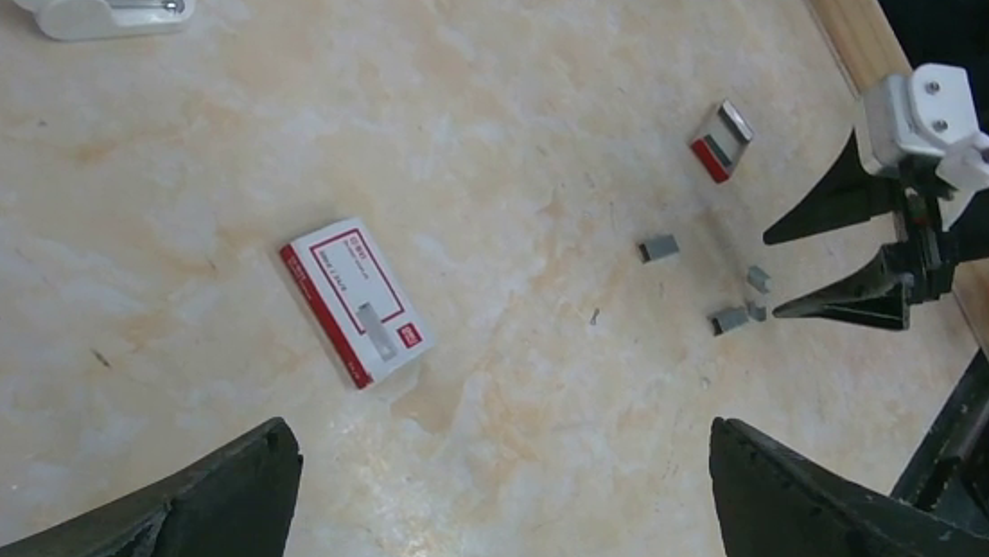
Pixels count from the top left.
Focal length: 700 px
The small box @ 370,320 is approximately 4.0 centimeters in width.
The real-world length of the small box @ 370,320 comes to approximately 6.7 centimeters.
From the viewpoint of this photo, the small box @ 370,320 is 30.2 centimeters away.
